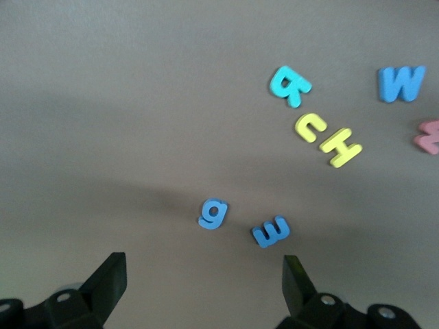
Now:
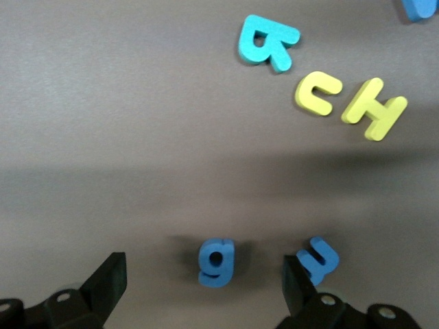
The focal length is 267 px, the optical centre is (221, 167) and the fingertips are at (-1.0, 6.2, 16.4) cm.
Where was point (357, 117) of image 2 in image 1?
[328, 149]
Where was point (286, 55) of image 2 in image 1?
[298, 98]
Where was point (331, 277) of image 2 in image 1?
[281, 242]
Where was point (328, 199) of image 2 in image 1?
[294, 195]
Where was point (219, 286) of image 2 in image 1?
[210, 228]
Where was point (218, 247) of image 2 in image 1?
[217, 204]
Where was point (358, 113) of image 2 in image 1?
[330, 147]
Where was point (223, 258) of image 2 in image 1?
[218, 212]
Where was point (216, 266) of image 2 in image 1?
[212, 216]
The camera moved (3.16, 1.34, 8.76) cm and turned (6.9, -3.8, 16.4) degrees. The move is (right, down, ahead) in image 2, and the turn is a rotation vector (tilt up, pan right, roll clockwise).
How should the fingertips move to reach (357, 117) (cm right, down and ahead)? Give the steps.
Match in image 1: (328, 149)
Lens distortion: small
Without the rotation = (328, 149) rotated by (-6.9, 3.8, -16.4) degrees = (343, 148)
Shift in y = 148 - 117 = 31 px
Pixels from centre = 148 - 167 = -19 px
Depth = (focal length * move down - pixels from centre * move ahead) / shift = (267 * 1.34 - (-19) * 8.76) / 31 = (357.78 - (-166.44)) / 31 = 524.22 / 31 = 16.9 cm
Right of the camera = (x - centre x) * depth / focal length = (357 - 221) * 16.9 / 267 = 8.6 cm
Down from the camera = (y - centre y) * depth / focal length = (117 - 167) * 16.9 / 267 = -3.2 cm
Offset = (right, down, depth) - fingertips = (8.6, -3.2, 16.9) - (-1.0, 6.2, 16.4) = (9.6, -9.4, 0.5) cm
Between the fingers? no
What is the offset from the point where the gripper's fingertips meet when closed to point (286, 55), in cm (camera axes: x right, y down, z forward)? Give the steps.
Match in image 1: (298, 98)
Lens distortion: small
Without the rotation = (298, 98) rotated by (-6.9, 3.8, -16.4) degrees = (297, 109)
Shift in y = 109 - 55 = 54 px
Pixels from centre = 109 - 167 = -58 px
Depth = (focal length * move down - pixels from centre * move ahead) / shift = (267 * 1.34 - (-58) * 8.76) / 54 = (357.78 - (-508.08)) / 54 = 865.86 / 54 = 16.0 cm
Right of the camera = (x - centre x) * depth / focal length = (286 - 221) * 16.0 / 267 = 3.9 cm
Down from the camera = (y - centre y) * depth / focal length = (55 - 167) * 16.0 / 267 = -6.7 cm
Offset = (right, down, depth) - fingertips = (3.9, -6.7, 16.0) - (-1.0, 6.2, 16.4) = (4.9, -12.9, -0.4) cm
Between the fingers? no
